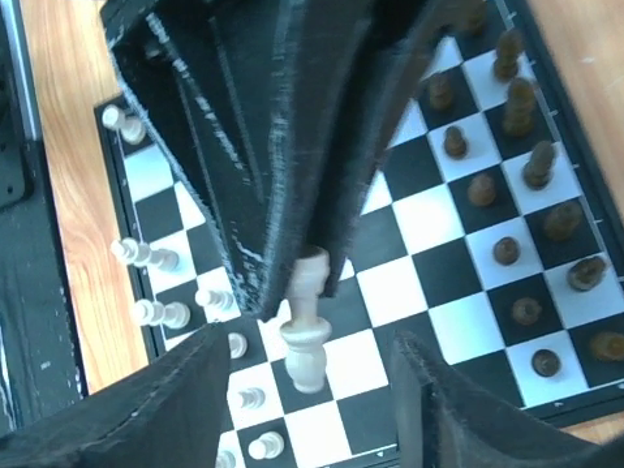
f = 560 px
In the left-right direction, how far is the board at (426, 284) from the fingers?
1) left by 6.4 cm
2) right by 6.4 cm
2
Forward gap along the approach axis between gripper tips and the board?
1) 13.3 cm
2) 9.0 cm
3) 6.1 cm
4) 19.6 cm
1
